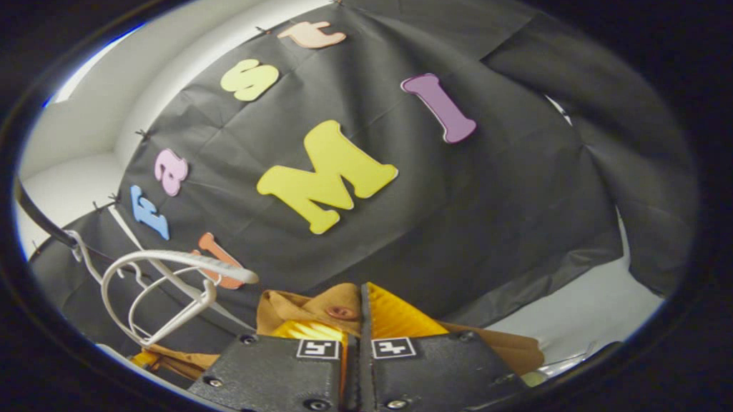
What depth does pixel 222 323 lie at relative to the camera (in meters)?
0.648

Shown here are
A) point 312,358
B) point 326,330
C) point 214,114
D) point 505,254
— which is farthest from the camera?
point 505,254

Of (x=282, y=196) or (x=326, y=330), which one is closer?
(x=326, y=330)

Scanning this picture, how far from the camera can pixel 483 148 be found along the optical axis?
55.7cm

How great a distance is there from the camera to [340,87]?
0.490 m

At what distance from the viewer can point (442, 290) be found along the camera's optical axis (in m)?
0.817

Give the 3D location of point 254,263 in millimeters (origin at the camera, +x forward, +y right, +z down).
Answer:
(705, -420, 241)

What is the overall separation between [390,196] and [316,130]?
30.4cm

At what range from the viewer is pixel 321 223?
26.89 inches

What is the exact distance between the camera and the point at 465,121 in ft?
1.697

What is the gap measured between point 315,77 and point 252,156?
32.2 cm

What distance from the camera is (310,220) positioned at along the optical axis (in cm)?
67.6

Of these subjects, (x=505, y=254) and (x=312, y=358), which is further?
(x=505, y=254)

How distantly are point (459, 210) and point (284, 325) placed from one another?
2.184ft

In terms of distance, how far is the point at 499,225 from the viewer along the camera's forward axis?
0.674m

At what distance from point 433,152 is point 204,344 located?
1.355 metres

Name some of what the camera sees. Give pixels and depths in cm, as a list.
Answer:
- button (340, 312): 9.9 cm

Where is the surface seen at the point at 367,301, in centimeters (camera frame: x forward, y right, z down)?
(11.4, 0.1, 6.2)
